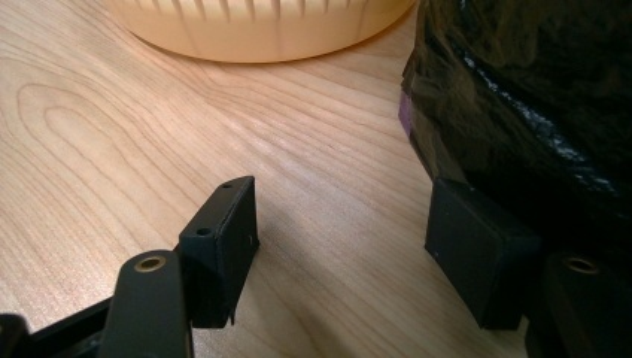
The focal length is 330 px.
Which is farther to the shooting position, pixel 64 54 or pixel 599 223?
pixel 64 54

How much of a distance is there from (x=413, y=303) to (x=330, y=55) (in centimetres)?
11.4

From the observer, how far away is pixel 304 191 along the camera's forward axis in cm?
11.7

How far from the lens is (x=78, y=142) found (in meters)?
0.129

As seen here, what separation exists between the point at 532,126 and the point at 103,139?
0.144m

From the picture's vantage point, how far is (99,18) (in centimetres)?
17.1

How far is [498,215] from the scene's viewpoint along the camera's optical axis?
6.7 cm

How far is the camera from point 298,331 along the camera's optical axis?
0.309 feet

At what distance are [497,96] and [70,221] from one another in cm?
13.4

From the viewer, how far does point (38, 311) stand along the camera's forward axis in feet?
0.319

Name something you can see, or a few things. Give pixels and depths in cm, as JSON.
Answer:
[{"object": "black bag", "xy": [537, 112], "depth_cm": 5.8}]

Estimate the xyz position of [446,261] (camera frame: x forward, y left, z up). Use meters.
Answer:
(0.082, -0.033, -0.021)

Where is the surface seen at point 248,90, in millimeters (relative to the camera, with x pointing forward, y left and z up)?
(144, 30, 39)

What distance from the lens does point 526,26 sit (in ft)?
0.181

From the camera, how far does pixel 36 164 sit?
0.406 feet

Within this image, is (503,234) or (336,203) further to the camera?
(336,203)

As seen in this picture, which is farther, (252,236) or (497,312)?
(252,236)

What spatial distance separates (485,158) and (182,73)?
13.3cm
